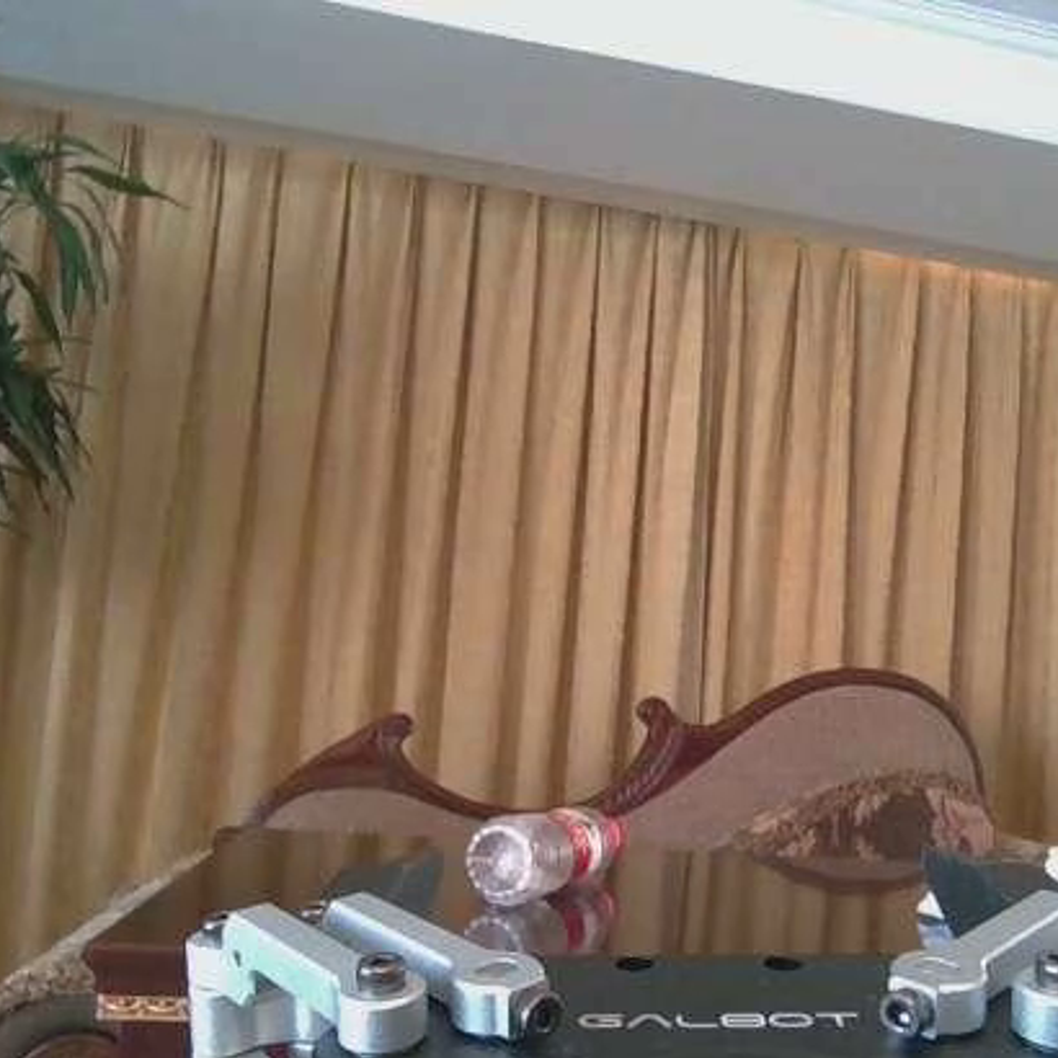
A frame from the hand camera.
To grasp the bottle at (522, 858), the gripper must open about 57 mm.
